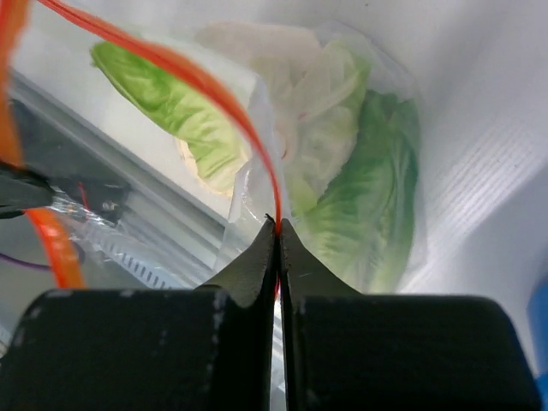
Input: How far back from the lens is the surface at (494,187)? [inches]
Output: 10.8 inches, roughly.
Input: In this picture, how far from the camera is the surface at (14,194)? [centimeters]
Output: I'd say 15.5 centimeters.
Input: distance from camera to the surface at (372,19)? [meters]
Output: That's 0.278 meters.
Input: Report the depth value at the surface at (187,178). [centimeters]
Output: 38.4 centimeters from the camera.
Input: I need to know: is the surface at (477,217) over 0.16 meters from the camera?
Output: Yes
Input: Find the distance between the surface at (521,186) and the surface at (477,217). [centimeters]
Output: I get 4.0 centimeters.
